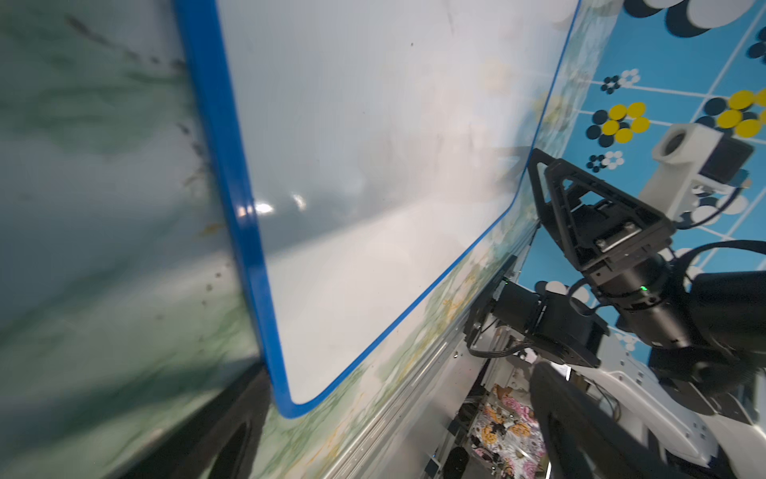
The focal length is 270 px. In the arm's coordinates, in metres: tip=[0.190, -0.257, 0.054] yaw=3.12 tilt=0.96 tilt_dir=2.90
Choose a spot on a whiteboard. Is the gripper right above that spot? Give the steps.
Whiteboard: at (371, 107)
Spot straight below the gripper: (318, 318)
Gap right in the picture ≈ 0.036 m
Gap up in the picture ≈ 0.074 m
Picture right, in the arm's axes = (cos(yaw), sin(yaw)) = (cos(3.12), sin(3.12)) = (-1.000, 0.022)
Picture up, in the arm's axes = (-sin(yaw), cos(yaw)) = (-0.022, -1.000)
Move = gap right × picture right + gap up × picture up = 0.036 × (-1.000, 0.022) + 0.074 × (-0.022, -1.000) = (-0.038, -0.073) m
New position = tip + move = (0.190, -0.257) + (-0.038, -0.073) = (0.152, -0.330) m
Length of the move = √((-0.038)² + (-0.073)²) = 0.082 m
Lined up (within 0.02 m)? 0.082 ≥ 0.02, so no
